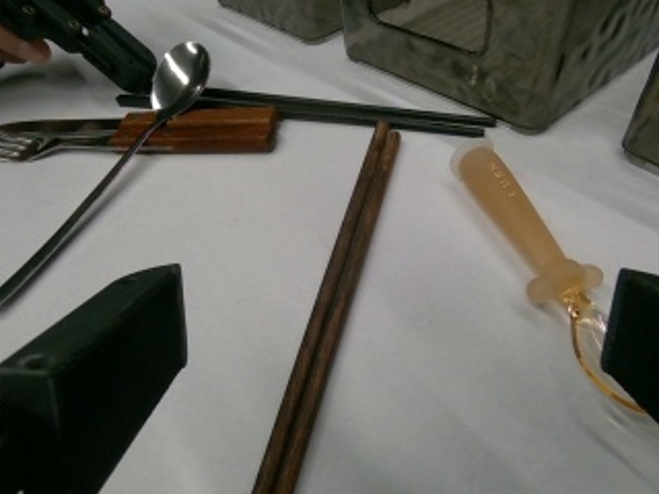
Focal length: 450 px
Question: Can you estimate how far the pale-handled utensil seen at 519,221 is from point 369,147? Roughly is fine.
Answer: 0.09 m

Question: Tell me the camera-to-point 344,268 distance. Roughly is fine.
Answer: 0.18 m

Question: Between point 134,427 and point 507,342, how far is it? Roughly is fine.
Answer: 0.12 m

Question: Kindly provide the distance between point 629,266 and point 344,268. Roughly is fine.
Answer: 0.11 m

